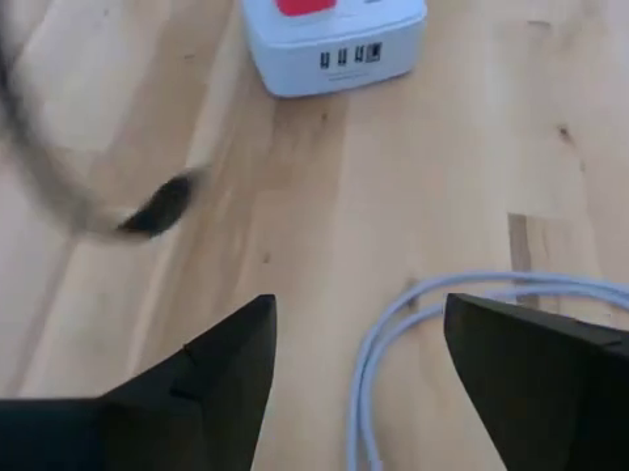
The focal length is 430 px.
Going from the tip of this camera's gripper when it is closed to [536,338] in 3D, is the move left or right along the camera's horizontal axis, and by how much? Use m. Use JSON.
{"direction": "right", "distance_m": 0.027}

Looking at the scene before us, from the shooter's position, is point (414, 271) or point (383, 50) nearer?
point (414, 271)

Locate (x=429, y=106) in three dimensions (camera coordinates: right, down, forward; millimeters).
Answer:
(70, -79, 260)

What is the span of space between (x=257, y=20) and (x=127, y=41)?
0.343 ft

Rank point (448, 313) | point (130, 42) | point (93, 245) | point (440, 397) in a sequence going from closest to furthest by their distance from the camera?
point (448, 313)
point (440, 397)
point (93, 245)
point (130, 42)

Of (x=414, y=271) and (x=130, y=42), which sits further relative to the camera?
(x=130, y=42)

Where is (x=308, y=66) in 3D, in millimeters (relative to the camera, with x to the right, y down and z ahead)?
(-3, -100, 249)

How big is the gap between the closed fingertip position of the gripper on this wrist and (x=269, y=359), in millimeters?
28

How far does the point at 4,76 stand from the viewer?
0.890ft

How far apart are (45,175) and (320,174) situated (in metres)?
0.154

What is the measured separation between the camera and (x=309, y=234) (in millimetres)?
220

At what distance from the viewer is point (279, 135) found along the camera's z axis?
0.250 meters

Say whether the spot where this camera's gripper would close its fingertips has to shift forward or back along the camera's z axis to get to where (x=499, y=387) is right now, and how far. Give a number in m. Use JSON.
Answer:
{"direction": "back", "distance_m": 0.029}

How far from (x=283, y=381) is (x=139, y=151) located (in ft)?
0.505

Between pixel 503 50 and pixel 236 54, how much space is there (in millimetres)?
179

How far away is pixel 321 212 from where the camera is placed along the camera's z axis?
0.743 ft

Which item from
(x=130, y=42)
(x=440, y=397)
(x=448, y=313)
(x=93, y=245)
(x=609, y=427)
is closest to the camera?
(x=609, y=427)

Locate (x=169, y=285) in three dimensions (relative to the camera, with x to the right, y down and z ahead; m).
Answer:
(-0.071, 0.025, 0.207)

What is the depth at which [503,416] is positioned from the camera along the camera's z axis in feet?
0.260

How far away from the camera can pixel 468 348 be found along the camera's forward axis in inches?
3.64

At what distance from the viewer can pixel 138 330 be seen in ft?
0.648

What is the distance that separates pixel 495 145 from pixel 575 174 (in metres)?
0.046

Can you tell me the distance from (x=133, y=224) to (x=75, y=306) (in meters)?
0.049

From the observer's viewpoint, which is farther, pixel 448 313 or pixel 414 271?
pixel 414 271

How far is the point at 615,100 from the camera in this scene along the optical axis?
0.864 feet

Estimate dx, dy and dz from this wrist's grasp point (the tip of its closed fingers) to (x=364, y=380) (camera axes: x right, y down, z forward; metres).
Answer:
(0.011, 0.045, 0.079)

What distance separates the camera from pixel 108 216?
0.225 metres
